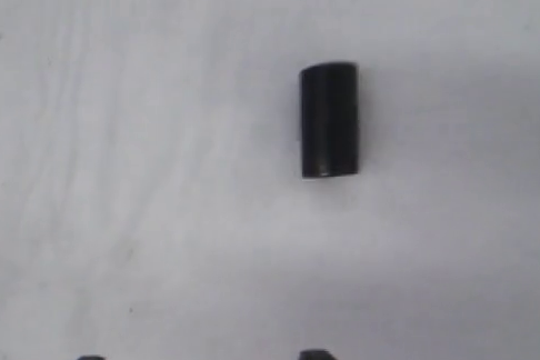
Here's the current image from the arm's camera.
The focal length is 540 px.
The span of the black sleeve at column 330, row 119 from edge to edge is two centimetres.
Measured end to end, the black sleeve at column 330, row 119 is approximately three centimetres.
